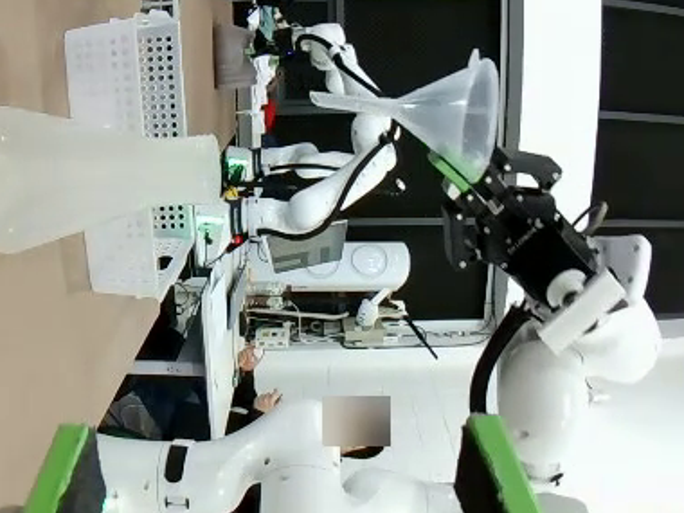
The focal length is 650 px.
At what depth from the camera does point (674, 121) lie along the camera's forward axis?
14.909 ft

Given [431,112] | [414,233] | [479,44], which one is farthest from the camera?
[414,233]

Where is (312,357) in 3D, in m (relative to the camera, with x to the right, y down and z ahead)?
(-0.219, 0.764, 4.897)

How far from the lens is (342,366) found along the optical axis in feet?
15.790

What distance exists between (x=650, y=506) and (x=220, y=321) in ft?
9.361

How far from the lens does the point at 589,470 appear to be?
3695 millimetres

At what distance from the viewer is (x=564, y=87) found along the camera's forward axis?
13.789ft

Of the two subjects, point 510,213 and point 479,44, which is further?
point 479,44

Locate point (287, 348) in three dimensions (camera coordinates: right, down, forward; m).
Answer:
(-0.419, 0.710, 4.988)

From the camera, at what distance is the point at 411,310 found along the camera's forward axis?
5026mm

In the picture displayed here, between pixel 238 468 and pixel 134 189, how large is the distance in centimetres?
54.6

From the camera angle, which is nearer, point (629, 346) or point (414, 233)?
point (629, 346)

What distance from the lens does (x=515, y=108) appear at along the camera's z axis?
428.5 cm

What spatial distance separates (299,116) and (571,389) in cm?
388.3

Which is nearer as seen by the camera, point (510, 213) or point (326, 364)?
point (510, 213)

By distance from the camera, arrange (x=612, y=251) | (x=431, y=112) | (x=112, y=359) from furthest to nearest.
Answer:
1. (x=112, y=359)
2. (x=612, y=251)
3. (x=431, y=112)

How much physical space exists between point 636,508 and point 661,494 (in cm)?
23.6

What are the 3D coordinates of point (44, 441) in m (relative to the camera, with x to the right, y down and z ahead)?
(-0.248, 0.158, 0.494)

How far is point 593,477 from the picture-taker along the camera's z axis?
11.946 feet

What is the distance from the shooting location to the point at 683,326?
16.992ft

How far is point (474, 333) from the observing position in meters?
5.072

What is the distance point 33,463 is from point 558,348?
43.8 cm

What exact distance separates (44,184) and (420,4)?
4.221 m
